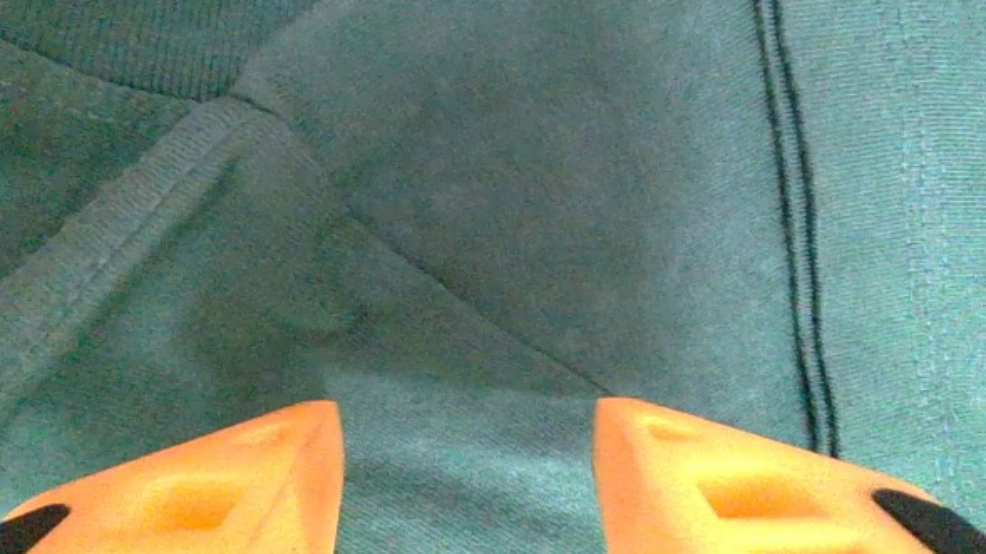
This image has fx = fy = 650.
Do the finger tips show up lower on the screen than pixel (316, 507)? no
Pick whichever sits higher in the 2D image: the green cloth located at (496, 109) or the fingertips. the green cloth located at (496, 109)
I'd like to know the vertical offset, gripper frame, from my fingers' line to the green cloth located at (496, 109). 1.5 in up
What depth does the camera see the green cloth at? ~4.1 in
